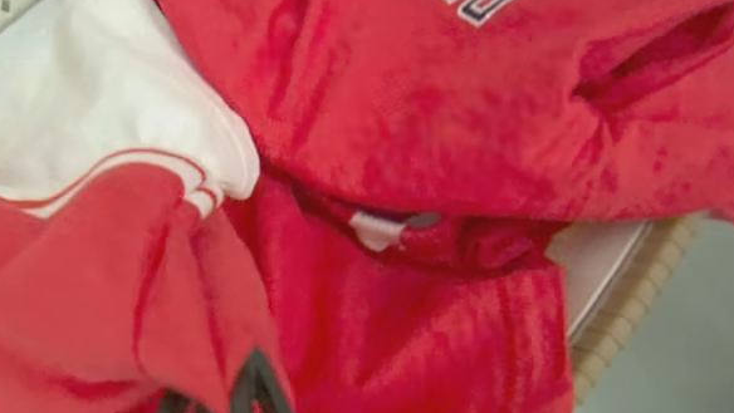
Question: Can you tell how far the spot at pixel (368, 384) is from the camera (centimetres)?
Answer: 17.1 centimetres.

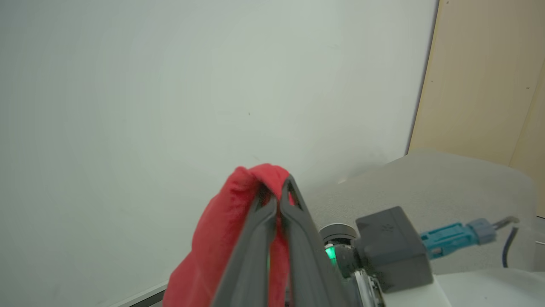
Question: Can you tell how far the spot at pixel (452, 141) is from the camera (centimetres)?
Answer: 114.0 centimetres.

